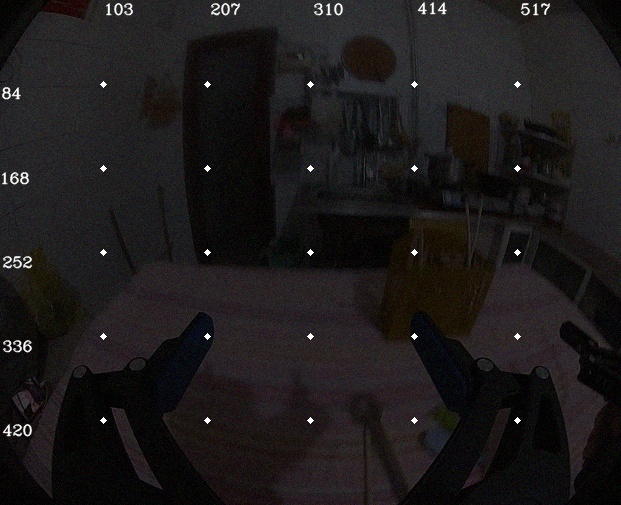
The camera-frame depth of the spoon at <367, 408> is 9 inches.
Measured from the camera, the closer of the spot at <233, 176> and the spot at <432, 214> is the spot at <432, 214>.
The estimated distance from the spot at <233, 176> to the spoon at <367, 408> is 62 inches.
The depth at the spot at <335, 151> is 55 inches.
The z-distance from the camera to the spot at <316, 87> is 48 inches.
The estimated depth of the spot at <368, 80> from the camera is 49 inches.
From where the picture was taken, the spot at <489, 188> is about 47 inches away.
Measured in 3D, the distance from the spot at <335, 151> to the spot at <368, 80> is 22 inches.
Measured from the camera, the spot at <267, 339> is 13 inches away.
